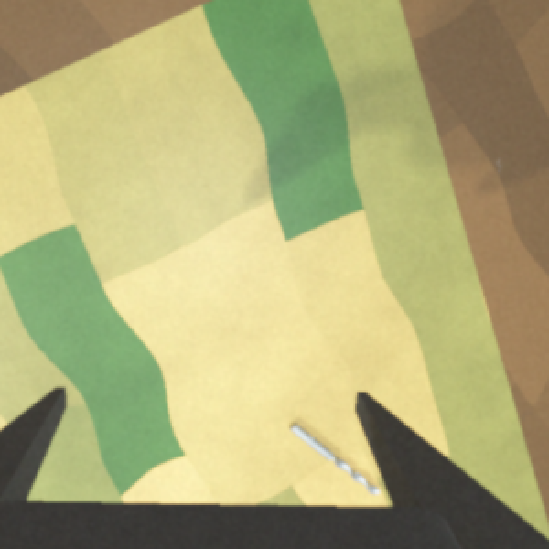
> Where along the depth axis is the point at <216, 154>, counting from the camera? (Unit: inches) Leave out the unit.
9.2
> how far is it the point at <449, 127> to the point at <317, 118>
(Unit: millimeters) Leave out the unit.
61
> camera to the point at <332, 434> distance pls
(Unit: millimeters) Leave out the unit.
282
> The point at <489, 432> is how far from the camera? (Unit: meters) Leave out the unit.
0.300
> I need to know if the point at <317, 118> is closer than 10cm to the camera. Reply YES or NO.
NO
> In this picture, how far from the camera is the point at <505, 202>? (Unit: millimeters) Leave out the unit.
267
